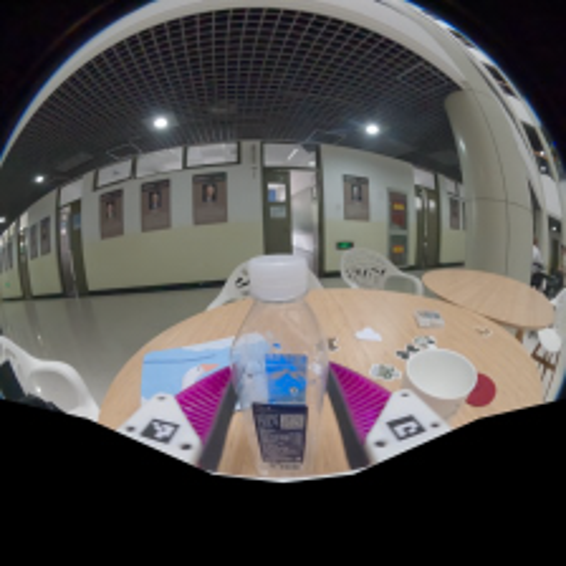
Query: What is the distance between the camera and pixel [360, 178] (cm)? Format: JSON
Result: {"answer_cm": 401}
Query: Is the separation between pixel [203, 228] and the camera under 300 centimeters? Format: JSON
Result: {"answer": false}
Query: How far is pixel [125, 307] away from pixel [360, 178] (cm)? Format: JSON
Result: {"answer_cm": 497}
Query: which of pixel [125, 307] and pixel [410, 208] does the camera see from farther away
Format: JSON
Result: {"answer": "pixel [410, 208]"}
